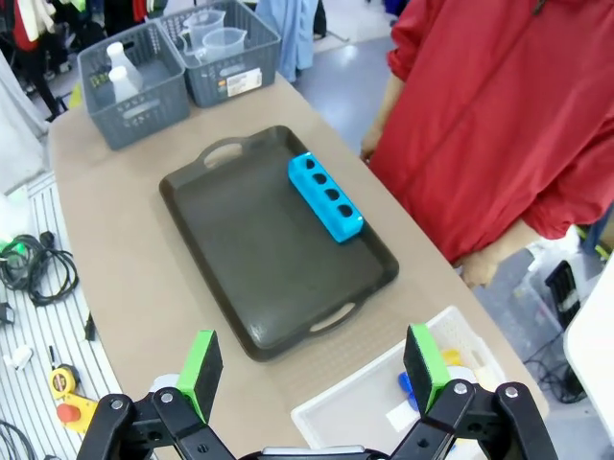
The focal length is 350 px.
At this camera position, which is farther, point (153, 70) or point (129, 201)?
point (153, 70)

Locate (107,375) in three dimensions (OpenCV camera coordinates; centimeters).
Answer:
(-41.1, 28.5, 59.7)

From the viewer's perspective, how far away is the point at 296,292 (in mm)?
563

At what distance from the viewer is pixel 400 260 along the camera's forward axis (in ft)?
1.972

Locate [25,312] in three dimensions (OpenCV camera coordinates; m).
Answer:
(-0.681, 0.184, 0.630)

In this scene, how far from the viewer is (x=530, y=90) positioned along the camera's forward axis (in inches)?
16.05

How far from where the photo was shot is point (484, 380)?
0.467 meters

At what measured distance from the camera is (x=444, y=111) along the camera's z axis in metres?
0.546

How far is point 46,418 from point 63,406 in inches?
6.41

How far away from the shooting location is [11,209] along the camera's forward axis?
67.4 centimetres

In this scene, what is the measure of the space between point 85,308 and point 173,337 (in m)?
0.305

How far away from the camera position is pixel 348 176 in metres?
0.676

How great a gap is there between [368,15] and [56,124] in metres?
2.871

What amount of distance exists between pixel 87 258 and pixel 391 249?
0.566 m

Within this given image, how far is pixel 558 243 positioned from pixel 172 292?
75.41 inches

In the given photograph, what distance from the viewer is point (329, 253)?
23.44 inches

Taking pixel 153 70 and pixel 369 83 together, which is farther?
pixel 369 83

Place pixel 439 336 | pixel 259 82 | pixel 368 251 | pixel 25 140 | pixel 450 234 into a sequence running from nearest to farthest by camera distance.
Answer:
pixel 439 336 → pixel 368 251 → pixel 450 234 → pixel 259 82 → pixel 25 140

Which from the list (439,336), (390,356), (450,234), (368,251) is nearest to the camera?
(390,356)

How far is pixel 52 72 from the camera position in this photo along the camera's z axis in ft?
6.620

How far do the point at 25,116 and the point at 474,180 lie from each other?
2.354 meters

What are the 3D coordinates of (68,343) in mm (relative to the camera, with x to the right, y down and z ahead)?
(-525, 234, 615)

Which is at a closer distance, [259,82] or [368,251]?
[368,251]
